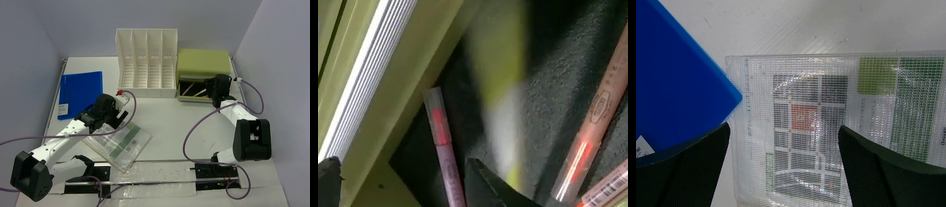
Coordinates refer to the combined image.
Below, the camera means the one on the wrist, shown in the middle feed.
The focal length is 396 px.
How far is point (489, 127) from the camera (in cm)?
25.3
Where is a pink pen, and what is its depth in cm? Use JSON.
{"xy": [448, 180], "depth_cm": 27.0}
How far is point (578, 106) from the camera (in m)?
0.207
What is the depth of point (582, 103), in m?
0.205
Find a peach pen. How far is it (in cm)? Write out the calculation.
Position in the image: (613, 96)
Opposite edges: (600, 82), (623, 92)
Apparent span = sqrt((623 - 600)^2 + (92 - 82)^2) = 25 px
Real span: about 1.1 cm
Depth = focal length * real span / apparent span = 396 * 1.1 / 25 = 17.4 cm
